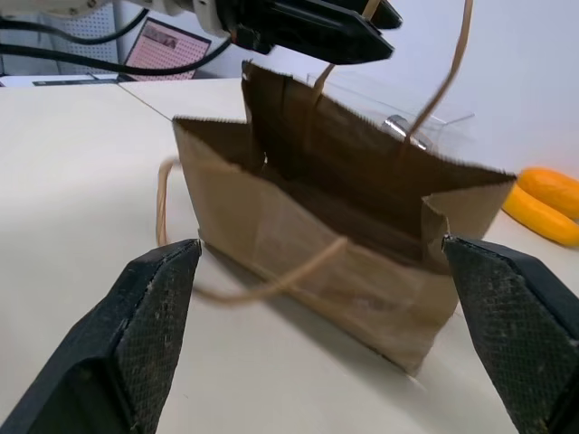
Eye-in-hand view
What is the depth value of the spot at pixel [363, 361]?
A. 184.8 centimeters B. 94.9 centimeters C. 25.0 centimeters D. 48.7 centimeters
C

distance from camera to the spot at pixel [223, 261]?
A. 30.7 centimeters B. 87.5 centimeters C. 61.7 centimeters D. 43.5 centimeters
A

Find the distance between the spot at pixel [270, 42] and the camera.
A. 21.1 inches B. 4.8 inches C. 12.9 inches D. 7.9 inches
D

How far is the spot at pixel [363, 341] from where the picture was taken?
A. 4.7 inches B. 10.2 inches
B

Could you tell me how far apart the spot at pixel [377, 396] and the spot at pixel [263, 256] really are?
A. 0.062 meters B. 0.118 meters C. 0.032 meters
B

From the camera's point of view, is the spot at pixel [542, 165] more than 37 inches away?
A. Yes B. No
B

